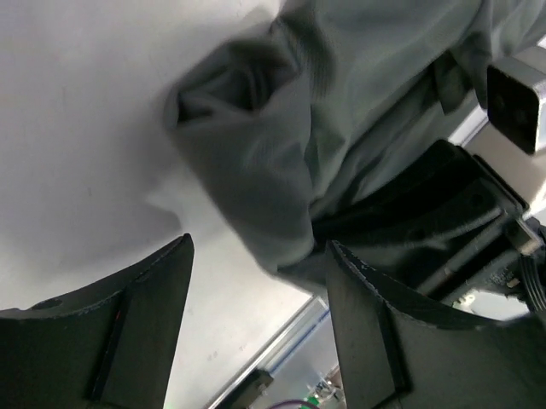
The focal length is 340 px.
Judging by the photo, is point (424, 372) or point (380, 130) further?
point (380, 130)

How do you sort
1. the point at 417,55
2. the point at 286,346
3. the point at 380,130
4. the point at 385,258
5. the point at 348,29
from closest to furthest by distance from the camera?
the point at 348,29 → the point at 417,55 → the point at 385,258 → the point at 380,130 → the point at 286,346

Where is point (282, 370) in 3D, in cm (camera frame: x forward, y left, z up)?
(45.2, -1.5, -22.3)

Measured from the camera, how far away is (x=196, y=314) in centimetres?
21.6

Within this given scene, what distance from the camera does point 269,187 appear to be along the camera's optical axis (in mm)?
135

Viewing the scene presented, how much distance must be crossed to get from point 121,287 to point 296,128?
80 mm

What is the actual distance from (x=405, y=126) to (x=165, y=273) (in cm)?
20.3

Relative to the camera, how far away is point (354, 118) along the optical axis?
0.166 m

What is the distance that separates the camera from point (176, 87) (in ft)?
0.376

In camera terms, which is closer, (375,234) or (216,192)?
(216,192)

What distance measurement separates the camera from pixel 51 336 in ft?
0.181

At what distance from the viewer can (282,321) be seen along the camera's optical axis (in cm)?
34.2

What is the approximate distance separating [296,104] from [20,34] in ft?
0.267

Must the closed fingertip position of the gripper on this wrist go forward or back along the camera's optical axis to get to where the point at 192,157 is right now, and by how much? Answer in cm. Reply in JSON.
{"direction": "back", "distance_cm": 2.5}

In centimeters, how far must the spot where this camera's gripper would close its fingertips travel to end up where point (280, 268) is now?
5.1

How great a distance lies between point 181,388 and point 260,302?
0.306ft

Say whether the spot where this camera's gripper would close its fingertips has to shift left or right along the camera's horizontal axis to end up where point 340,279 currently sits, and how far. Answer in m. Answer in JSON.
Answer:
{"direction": "right", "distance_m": 0.030}

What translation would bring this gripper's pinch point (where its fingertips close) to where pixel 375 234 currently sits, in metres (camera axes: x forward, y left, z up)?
(0.041, -0.065, 0.002)

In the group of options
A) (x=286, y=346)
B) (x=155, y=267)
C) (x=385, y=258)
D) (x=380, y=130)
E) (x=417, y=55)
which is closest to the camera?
(x=155, y=267)

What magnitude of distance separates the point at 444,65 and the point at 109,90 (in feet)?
0.692

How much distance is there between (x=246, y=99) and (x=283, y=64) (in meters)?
0.020

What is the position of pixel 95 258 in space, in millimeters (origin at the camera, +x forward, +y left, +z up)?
(135, 71, -21)

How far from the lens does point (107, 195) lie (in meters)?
0.121

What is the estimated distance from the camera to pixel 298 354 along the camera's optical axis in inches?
17.98

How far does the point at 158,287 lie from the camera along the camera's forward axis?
104 millimetres

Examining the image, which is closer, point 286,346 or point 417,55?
point 417,55

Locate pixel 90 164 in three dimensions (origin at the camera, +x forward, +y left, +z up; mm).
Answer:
(110, 60, 14)
